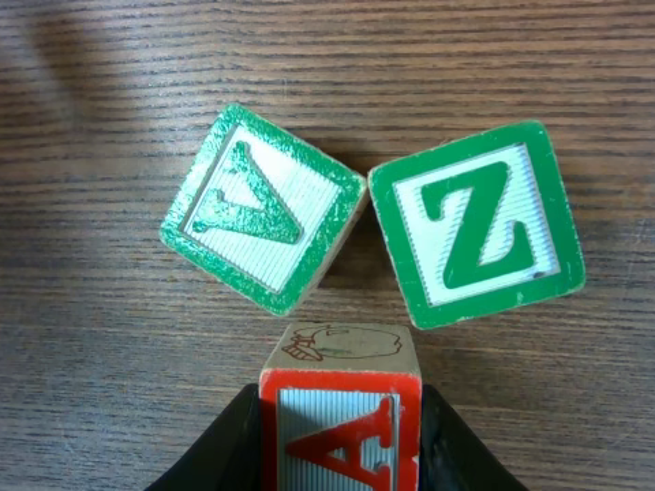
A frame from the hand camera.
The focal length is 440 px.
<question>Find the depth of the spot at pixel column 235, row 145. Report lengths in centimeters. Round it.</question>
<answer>8cm</answer>
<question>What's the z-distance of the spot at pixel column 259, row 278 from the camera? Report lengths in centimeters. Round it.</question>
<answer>8cm</answer>
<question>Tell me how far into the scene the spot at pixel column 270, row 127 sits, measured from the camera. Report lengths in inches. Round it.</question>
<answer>3in</answer>
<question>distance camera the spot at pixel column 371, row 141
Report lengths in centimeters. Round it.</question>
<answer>11cm</answer>
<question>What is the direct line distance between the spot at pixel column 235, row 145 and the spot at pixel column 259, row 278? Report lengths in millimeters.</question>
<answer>25mm</answer>
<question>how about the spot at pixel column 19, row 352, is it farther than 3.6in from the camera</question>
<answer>Yes</answer>
